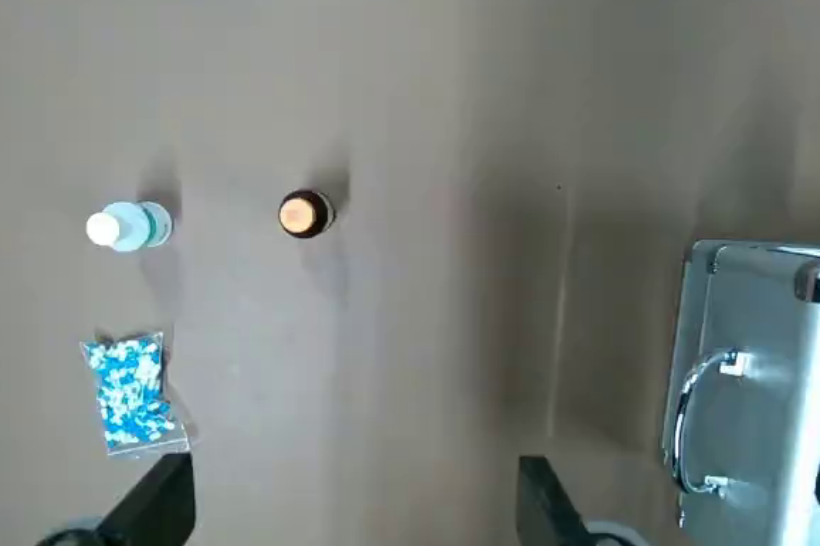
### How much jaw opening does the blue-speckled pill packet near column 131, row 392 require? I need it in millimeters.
79 mm

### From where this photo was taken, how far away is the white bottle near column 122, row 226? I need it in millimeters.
Somewhere near 484 mm.

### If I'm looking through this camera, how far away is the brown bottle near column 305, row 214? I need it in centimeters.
I'd say 47.4 cm.

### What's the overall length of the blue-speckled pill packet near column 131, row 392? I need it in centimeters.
It measures roughly 13.3 cm.

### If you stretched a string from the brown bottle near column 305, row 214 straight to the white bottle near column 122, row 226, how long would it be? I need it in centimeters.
That's roughly 16.4 cm.

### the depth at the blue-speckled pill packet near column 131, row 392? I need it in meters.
The camera is 0.589 m from the blue-speckled pill packet near column 131, row 392.

